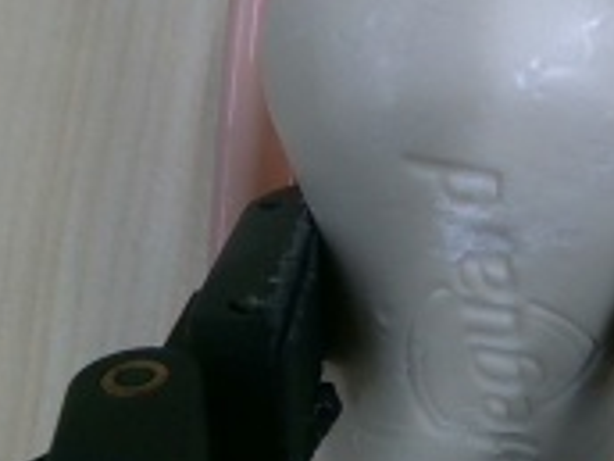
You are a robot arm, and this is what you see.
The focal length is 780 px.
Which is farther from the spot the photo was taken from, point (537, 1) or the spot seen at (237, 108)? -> the spot seen at (237, 108)
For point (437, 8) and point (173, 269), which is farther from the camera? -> point (173, 269)
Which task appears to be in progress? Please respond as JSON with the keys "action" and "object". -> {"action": "grasping or handling", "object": "pale container with embossed lettering"}
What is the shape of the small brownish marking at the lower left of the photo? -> An oval ring
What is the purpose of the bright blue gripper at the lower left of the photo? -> The gripper part at the lower left is black rather than bright blue.
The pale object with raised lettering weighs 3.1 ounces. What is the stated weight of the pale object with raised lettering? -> 3.1 ounces
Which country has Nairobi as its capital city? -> Nairobi is the capital city of Kenya.
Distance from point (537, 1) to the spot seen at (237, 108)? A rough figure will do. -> 0.08m
